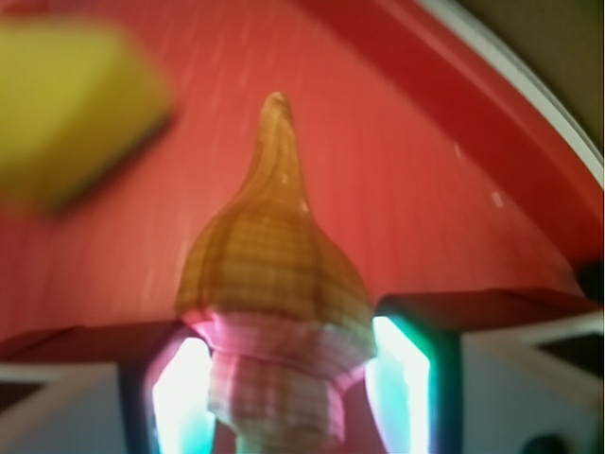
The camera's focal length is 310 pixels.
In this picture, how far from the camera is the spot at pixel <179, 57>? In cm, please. approx. 9.3cm
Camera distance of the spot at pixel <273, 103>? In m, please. approx. 0.093m
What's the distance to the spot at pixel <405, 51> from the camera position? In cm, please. approx. 9.1cm
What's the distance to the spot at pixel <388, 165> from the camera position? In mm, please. approx. 95mm
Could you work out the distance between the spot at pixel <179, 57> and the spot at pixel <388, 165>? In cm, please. approx. 7.2cm
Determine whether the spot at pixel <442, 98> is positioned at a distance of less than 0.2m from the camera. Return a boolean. true
